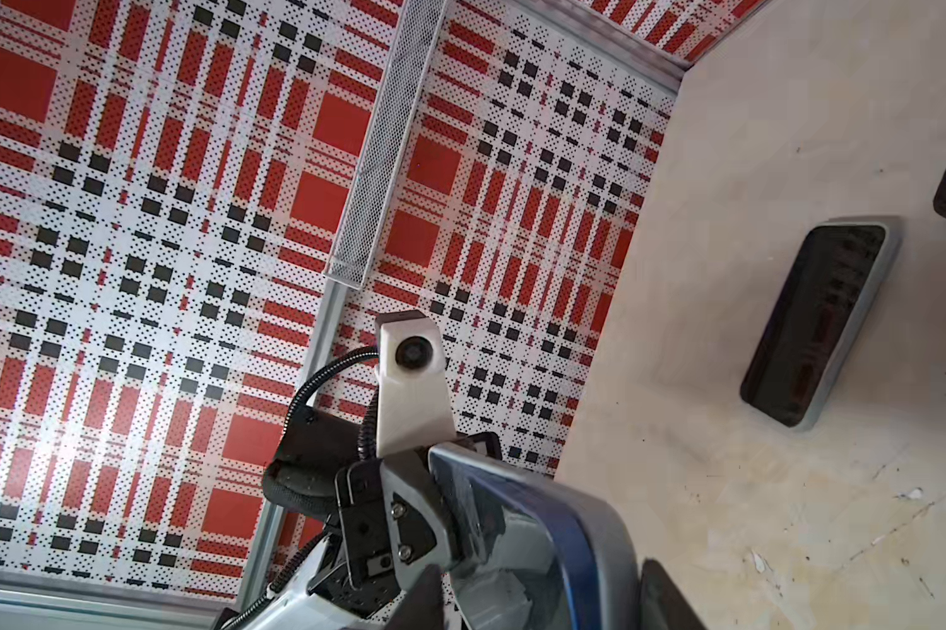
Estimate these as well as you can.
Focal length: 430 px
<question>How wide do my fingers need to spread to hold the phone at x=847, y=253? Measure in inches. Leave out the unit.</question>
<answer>2.7</answer>
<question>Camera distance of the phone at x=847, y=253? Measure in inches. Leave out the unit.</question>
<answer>12.2</answer>
